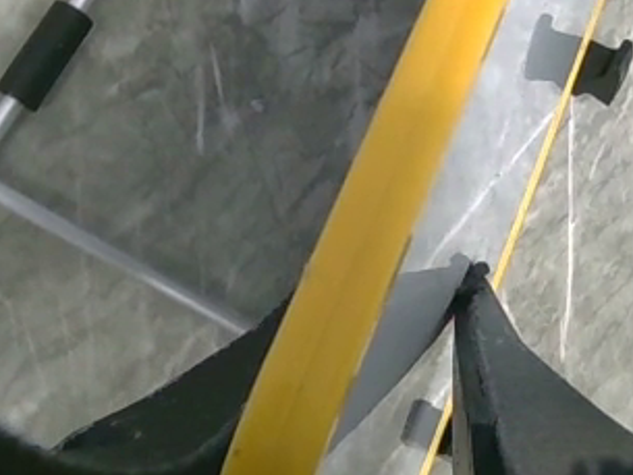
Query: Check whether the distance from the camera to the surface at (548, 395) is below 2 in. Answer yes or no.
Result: No.
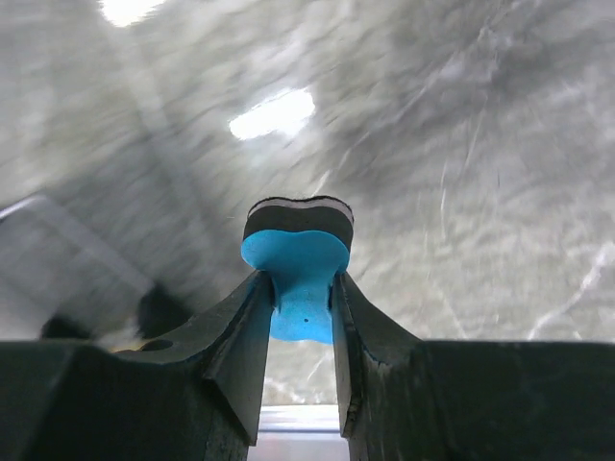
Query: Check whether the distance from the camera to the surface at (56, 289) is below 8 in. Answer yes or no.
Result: No.
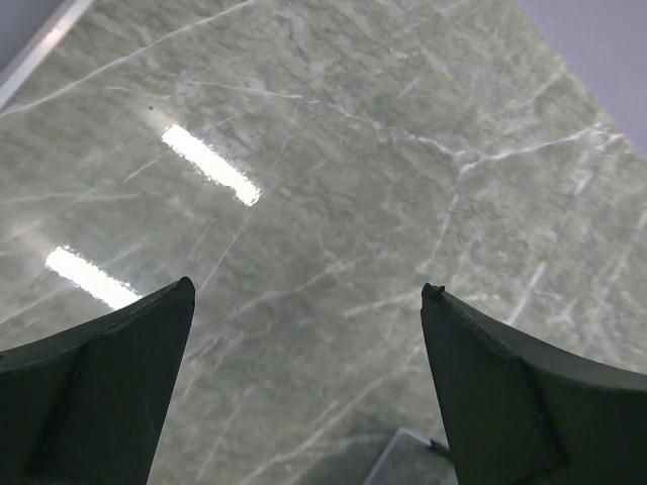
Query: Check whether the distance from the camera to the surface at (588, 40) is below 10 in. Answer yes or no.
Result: No.
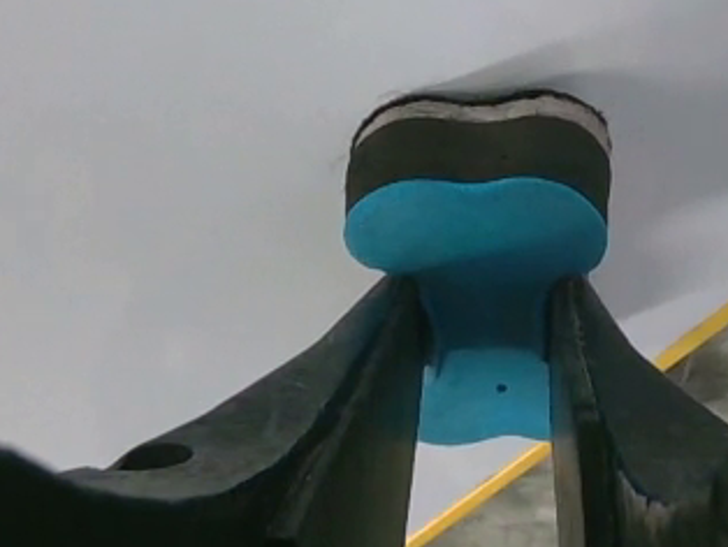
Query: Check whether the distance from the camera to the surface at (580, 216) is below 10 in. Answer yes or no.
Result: Yes.
